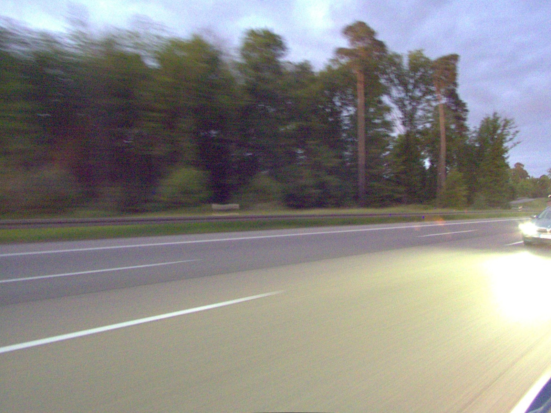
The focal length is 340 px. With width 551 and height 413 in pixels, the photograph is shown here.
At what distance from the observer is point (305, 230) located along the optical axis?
18655 millimetres

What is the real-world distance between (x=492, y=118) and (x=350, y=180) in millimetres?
48689

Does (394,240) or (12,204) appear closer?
(394,240)

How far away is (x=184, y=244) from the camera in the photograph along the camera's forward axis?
12004 millimetres

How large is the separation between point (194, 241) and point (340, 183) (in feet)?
136

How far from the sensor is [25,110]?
30712 millimetres

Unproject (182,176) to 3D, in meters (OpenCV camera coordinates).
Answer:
(-7.37, -2.31, 27.45)

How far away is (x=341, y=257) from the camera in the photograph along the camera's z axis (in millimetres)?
9207

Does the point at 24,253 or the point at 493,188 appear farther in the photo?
the point at 493,188

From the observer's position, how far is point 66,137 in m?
43.3

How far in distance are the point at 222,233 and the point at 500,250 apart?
37.2 feet

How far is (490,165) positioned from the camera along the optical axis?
2917 inches

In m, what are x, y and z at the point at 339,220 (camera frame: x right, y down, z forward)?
(4.49, 0.92, 23.76)

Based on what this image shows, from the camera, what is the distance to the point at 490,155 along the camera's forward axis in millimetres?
77146

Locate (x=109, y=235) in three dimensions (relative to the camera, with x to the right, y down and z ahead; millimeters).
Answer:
(-6794, 1127, 14431)

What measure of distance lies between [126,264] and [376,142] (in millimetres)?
50813

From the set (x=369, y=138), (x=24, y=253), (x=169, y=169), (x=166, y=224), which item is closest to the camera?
(x=24, y=253)

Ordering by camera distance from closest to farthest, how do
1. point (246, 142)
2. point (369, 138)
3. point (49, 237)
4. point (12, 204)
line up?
point (49, 237) → point (12, 204) → point (246, 142) → point (369, 138)

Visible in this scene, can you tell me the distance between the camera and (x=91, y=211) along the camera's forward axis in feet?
77.6

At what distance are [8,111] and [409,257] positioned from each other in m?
29.6

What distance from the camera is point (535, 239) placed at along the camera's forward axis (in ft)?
39.7

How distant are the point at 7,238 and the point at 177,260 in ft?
26.2

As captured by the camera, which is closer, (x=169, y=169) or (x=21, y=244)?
(x=21, y=244)
